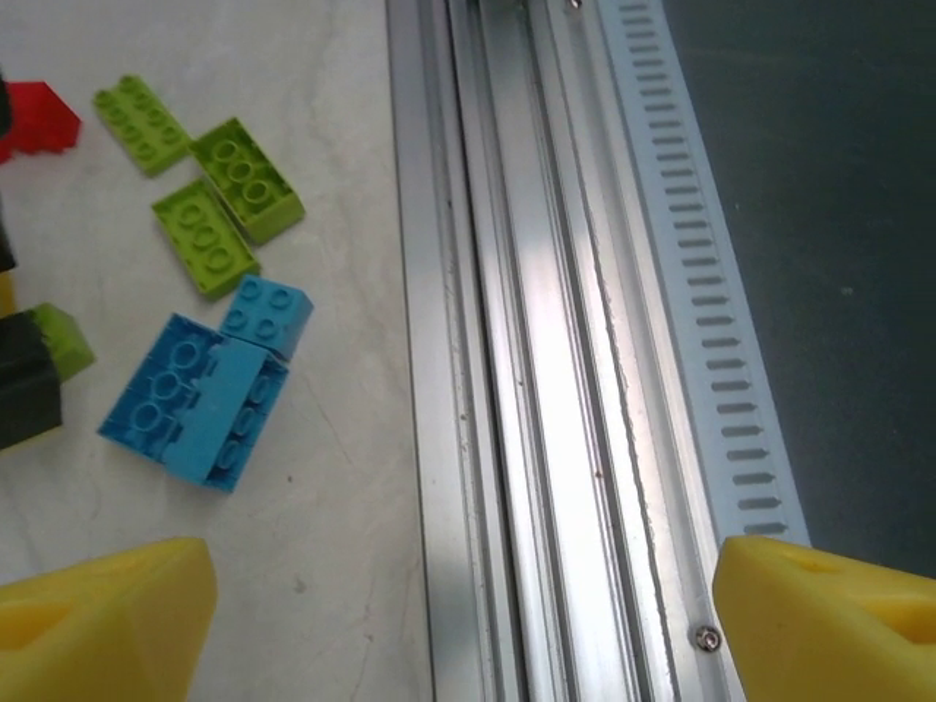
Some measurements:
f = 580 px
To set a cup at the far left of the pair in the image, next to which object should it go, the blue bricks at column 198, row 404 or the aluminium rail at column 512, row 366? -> the blue bricks
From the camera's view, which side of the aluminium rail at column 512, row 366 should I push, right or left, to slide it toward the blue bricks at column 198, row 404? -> right
